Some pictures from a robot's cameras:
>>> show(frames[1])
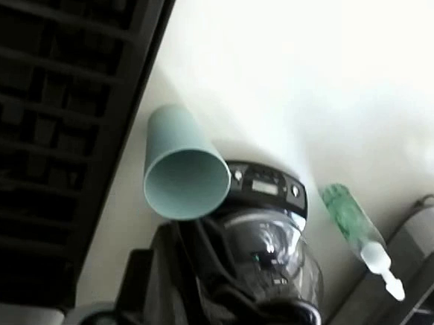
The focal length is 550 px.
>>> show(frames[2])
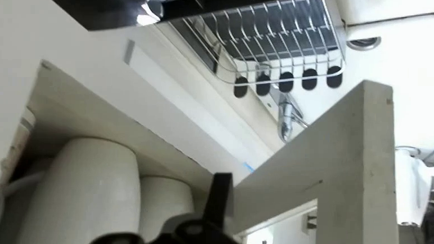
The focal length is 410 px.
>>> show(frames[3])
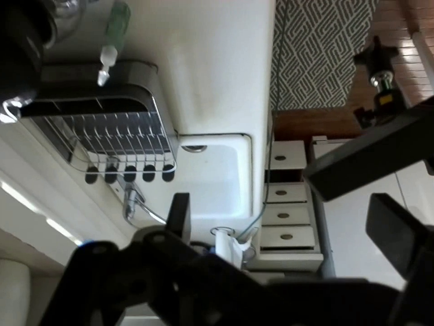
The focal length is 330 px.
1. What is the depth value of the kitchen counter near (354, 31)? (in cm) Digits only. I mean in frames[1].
59.6
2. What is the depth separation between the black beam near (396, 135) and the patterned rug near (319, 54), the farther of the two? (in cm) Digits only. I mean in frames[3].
134.7
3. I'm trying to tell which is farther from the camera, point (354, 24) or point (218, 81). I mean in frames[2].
point (218, 81)
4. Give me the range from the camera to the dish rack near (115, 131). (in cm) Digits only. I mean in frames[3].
83.9
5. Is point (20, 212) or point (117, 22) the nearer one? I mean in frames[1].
point (117, 22)
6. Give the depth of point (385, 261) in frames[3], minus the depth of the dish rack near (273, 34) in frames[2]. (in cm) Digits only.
84.0
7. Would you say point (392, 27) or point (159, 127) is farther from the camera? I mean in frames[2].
point (392, 27)
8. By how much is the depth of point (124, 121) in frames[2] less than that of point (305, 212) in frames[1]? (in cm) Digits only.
28.8
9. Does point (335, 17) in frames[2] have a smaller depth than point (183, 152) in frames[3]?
Yes
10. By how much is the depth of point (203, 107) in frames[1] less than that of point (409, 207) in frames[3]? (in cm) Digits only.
118.8
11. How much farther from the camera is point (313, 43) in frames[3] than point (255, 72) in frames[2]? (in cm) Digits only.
56.8
